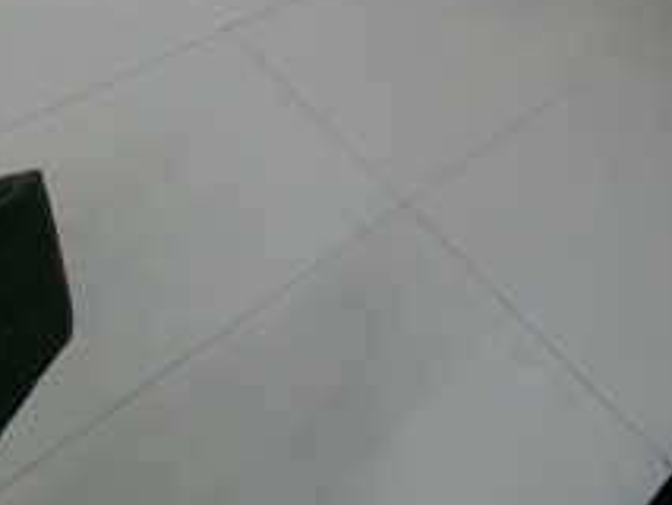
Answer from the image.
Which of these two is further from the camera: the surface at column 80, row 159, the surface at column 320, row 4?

the surface at column 320, row 4

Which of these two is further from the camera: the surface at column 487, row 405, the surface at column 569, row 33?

the surface at column 569, row 33

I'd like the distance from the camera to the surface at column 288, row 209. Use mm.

211 mm

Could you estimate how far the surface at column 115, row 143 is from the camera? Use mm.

214 mm

